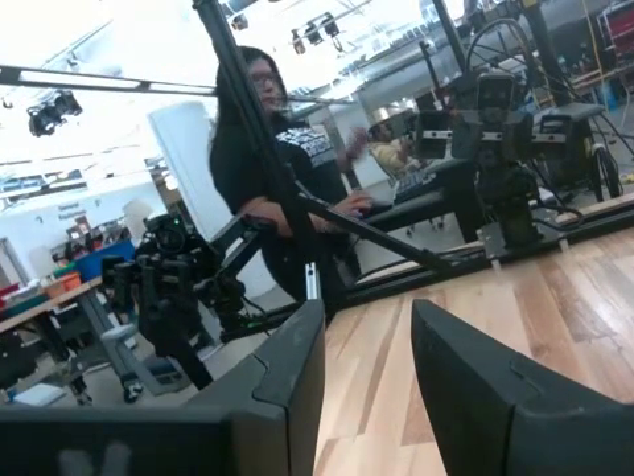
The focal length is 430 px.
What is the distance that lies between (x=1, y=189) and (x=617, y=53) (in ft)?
19.89

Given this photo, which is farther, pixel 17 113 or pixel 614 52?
pixel 17 113

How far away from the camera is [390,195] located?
1.44 metres

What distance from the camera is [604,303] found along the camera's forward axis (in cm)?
48.0

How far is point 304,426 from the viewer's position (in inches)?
2.85

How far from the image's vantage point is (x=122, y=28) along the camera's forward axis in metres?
4.04

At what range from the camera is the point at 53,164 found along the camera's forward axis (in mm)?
4630

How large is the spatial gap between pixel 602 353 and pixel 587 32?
4409 millimetres

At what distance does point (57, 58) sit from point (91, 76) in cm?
30.6

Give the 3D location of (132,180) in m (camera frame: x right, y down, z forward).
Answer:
(-2.128, -0.664, 4.986)

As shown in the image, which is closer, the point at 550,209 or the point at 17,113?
the point at 550,209

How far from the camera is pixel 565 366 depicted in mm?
406

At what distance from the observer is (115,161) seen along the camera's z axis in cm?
487.0

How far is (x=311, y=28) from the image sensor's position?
466.8 cm

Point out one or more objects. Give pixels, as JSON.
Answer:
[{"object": "standing person", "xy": [243, 161]}]

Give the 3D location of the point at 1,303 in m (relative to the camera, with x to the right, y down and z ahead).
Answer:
(-2.256, 0.468, 3.085)

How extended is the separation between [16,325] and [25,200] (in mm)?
2118

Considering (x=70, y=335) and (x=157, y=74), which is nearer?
(x=70, y=335)
